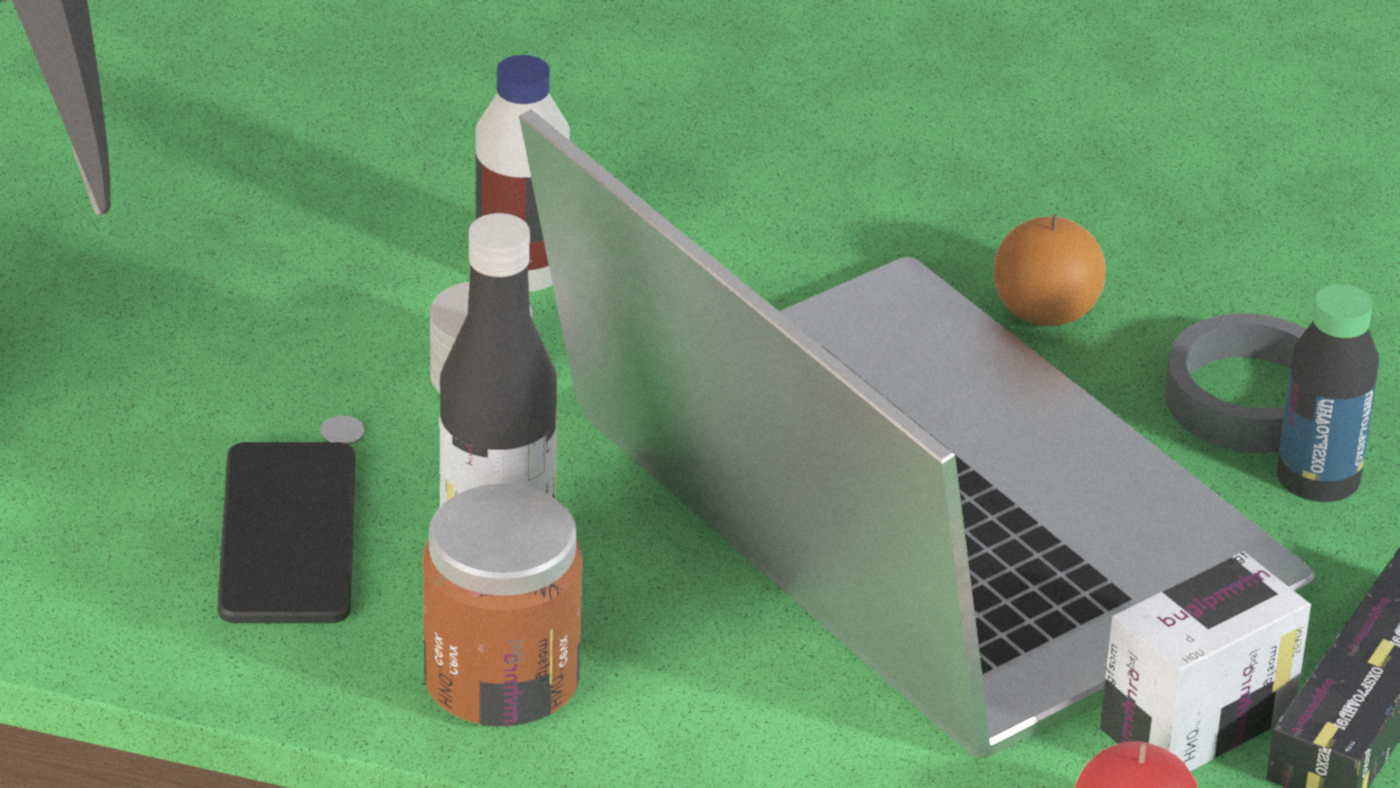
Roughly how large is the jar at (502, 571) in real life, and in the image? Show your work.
Actual span ≈ 12.3 cm
Endpoints: (502, 484), (502, 726)
Apparent span = 726 - 484 = 242 px
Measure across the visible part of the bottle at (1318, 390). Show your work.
Actual span ≈ 4.6 cm
Endpoints: (1288, 386), (1373, 399)
Apparent span = √((1373 - 1288)² + (399 - 386)²) = 86 px
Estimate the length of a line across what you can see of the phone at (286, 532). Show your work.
Actual span ≈ 6.9 cm
Endpoints: (222, 530), (352, 535)
Apparent span = √((352 - 222)² + (535 - 530)²) = 130 px
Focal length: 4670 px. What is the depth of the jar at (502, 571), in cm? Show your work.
Depth = focal length · actual span / apparent span = 4670 · 12.3 / 242 = 237.4 cm
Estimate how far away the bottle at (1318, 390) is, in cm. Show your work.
Depth = focal length · actual span / apparent span = 4670 · 4.6 / 86 = 249.8 cm
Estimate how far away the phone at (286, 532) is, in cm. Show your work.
Depth = focal length · actual span / apparent span = 4670 · 6.9 / 130 = 247.9 cm
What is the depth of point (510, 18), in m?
2.886
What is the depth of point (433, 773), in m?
2.353
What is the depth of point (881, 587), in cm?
235.6
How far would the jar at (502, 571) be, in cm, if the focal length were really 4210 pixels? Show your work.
Depth = focal length · actual span / apparent span = 4210 · 12.3 / 242 = 214.0 cm
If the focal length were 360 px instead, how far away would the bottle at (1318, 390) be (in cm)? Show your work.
Depth = focal length · actual span / apparent span = 360 · 4.6 / 86 = 19.3 cm
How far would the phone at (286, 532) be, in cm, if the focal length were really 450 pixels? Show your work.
Depth = focal length · actual span / apparent span = 450 · 6.9 / 130 = 23.9 cm
